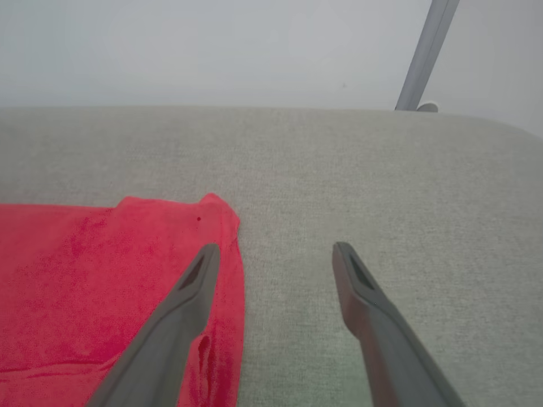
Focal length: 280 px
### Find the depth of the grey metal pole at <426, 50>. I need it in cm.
48

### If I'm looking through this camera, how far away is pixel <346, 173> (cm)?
26

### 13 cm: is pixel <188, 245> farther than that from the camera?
Yep

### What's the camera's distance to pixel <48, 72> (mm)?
476

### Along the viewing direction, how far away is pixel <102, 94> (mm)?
509

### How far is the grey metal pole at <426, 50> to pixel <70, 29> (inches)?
23

